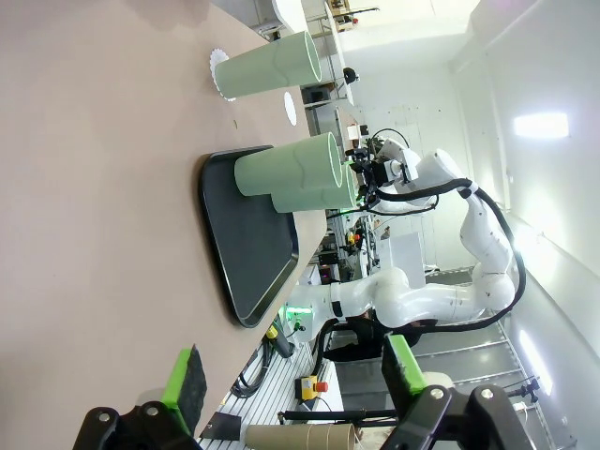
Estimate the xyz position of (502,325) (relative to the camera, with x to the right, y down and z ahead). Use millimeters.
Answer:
(2747, 1313, 3885)

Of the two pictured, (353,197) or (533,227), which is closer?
(353,197)

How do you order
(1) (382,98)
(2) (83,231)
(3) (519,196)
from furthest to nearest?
(1) (382,98) > (3) (519,196) > (2) (83,231)

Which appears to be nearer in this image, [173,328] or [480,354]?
[173,328]

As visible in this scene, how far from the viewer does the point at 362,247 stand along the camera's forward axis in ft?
9.032

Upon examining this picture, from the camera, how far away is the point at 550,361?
2584 millimetres

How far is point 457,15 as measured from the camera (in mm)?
3118

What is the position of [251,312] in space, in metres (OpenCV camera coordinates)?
(-0.073, 0.132, 0.519)

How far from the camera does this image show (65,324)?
0.211 m

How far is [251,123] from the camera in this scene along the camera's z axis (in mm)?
630

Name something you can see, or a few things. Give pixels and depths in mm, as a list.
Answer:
- white lacy coaster (217, 56): 514 mm
- black tray (248, 262): 539 mm

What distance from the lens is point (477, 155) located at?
14.545ft

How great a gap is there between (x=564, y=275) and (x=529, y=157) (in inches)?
48.34

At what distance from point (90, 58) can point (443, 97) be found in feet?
18.087

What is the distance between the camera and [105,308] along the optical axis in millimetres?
255

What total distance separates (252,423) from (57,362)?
670mm

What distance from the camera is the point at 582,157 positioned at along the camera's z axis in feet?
6.119

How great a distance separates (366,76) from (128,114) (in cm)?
523.5
